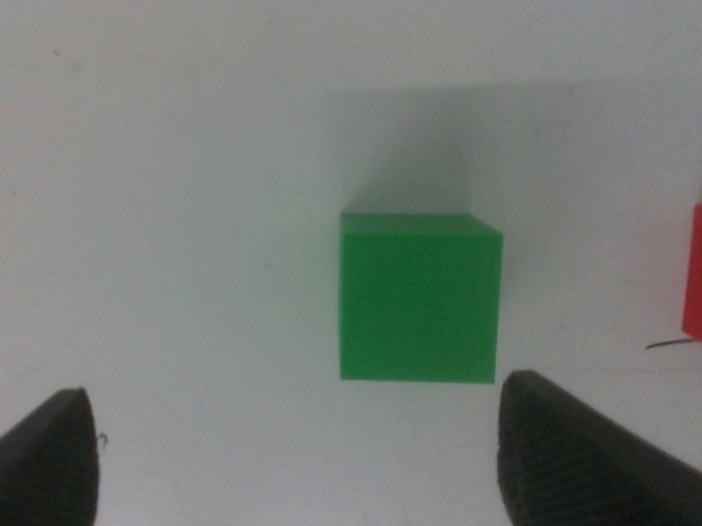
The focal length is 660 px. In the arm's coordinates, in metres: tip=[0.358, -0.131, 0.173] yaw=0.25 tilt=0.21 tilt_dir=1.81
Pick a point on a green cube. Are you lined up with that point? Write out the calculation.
Green cube: at (420, 260)
Going straight down, the gripper lands at: (293, 286)
Error right in the picture ≈ 0.039 m
Error up in the picture ≈ 0.017 m
Picture right, in the arm's axes = (cos(yaw), sin(yaw)) = (cos(0.25), sin(0.25)) = (0.969, 0.247)
Picture up, in the arm's axes = (-sin(yaw), cos(yaw)) = (-0.247, 0.969)
Move = error right * picture right + error up * picture up = 0.039 * (0.969, 0.247) + 0.017 * (-0.247, 0.969) = (0.034, 0.026) m
Goal = tip + move = (0.358, -0.131) + (0.034, 0.026) = (0.392, -0.105) m
Length of the move = sqrt(0.034^2 + 0.026^2) = 0.043 m
Lined up (within 0.02 m)? 0.043 >= 0.02, so no
